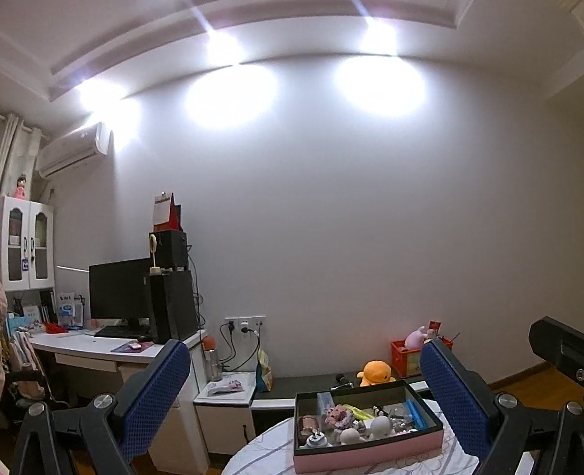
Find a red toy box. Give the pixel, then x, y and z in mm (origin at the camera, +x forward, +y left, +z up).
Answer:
(408,363), at (1288, -625, -668)

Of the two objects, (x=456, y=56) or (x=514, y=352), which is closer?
(x=514, y=352)

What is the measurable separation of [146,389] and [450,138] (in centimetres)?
207.1

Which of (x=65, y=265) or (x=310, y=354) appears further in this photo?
(x=65, y=265)

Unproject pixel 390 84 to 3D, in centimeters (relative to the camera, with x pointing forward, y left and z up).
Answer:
(168.7, -68.0, 110.6)

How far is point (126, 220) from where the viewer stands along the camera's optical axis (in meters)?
1.689

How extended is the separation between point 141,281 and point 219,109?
1.224 m

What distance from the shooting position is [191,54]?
5.172 feet

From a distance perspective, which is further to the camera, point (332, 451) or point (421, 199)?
point (421, 199)

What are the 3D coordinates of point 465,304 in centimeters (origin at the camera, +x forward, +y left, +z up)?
(150.9, -112.1, -41.3)

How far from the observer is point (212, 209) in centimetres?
164.8

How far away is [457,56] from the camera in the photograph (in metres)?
1.598

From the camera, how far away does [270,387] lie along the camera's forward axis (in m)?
1.364

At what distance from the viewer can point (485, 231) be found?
1.549 meters

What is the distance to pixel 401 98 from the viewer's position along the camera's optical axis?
1672 millimetres

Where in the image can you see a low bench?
(310, 386)

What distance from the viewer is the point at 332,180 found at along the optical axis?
162.9 cm

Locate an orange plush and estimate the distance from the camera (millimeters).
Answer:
(375, 372), 1222 millimeters

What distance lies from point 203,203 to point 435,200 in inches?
56.91

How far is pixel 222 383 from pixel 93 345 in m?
0.777
